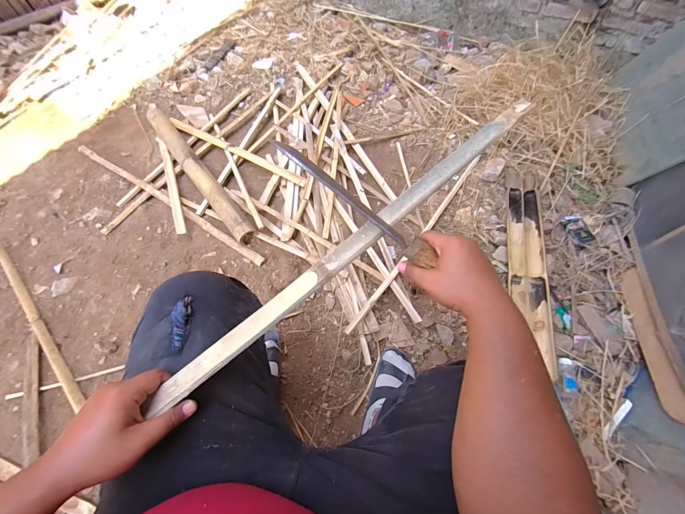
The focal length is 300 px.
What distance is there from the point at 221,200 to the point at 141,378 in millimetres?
713

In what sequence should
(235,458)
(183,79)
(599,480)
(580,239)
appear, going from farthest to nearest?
(183,79) → (580,239) → (599,480) → (235,458)

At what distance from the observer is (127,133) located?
1.27m

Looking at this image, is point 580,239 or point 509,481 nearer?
point 509,481

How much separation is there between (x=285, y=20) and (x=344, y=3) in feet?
1.37

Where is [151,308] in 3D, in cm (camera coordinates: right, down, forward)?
(-26.7, 7.1, 41.7)

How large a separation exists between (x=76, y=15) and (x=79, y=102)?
90.4 centimetres

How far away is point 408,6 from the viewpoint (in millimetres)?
1702

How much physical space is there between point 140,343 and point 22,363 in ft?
2.21

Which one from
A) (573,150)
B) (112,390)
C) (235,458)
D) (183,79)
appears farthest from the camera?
(183,79)

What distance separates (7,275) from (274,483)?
1088 millimetres

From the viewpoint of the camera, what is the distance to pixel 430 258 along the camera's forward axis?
14.73 inches

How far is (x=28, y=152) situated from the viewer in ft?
3.92

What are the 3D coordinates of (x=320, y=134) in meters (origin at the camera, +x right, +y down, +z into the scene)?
(-0.086, -0.477, 1.167)

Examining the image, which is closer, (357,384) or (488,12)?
(357,384)

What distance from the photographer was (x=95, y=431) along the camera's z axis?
0.974ft

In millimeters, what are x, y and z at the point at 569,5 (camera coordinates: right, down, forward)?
(1082, -1198, 1423)

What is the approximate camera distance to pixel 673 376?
2.216 ft

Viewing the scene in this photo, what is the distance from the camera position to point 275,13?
1713 millimetres

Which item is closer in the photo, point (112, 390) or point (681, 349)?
point (112, 390)

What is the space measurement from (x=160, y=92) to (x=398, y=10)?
1.39 meters

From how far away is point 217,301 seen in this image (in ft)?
1.39

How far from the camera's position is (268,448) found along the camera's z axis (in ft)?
1.22
